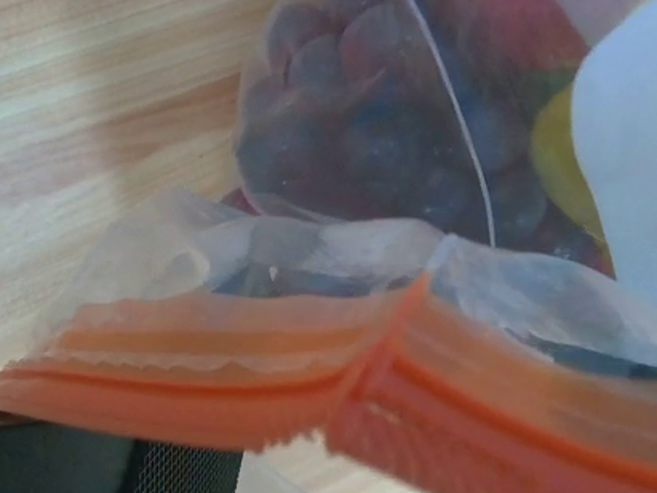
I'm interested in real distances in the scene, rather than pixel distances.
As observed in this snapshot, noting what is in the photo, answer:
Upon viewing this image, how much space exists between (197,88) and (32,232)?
0.198ft

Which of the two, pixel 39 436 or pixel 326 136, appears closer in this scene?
pixel 39 436

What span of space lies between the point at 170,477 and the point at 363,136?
98 mm

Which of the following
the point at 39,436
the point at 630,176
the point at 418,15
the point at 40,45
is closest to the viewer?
the point at 39,436

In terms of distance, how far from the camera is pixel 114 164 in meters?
0.18

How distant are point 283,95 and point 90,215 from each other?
65 millimetres

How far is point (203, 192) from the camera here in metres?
0.19

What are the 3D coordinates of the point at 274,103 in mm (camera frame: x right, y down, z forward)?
(-15, -41, 177)

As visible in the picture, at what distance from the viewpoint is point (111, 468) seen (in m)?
0.07

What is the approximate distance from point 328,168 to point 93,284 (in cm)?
7.4

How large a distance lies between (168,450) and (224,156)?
0.12 meters

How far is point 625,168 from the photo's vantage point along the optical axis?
0.10m

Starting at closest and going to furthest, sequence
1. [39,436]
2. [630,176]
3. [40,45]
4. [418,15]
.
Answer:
1. [39,436]
2. [630,176]
3. [418,15]
4. [40,45]

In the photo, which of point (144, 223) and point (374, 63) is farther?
point (144, 223)

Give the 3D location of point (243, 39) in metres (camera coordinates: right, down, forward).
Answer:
(-0.025, -0.061, 0.182)

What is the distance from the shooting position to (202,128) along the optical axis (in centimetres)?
18.7

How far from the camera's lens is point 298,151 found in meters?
0.17

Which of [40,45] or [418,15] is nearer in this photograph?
[418,15]

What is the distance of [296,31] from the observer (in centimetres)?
17.3

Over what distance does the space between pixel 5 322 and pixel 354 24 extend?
128 mm

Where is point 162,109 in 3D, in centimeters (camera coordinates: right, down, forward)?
(-4.7, -3.9, 18.3)

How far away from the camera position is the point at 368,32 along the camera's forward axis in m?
0.16

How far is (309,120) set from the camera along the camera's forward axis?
0.17 m
